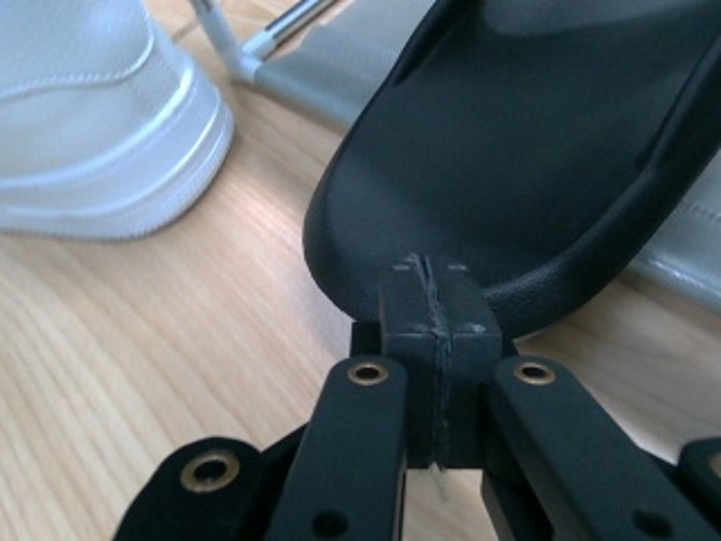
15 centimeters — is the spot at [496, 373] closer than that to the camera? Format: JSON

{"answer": true}

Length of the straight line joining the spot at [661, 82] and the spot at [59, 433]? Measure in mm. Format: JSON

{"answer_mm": 216}

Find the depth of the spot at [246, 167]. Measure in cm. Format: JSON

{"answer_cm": 21.2}

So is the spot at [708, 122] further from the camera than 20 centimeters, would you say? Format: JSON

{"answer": false}

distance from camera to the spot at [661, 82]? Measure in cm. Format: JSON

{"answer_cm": 13.5}

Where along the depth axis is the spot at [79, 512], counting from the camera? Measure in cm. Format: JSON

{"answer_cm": 14.9}

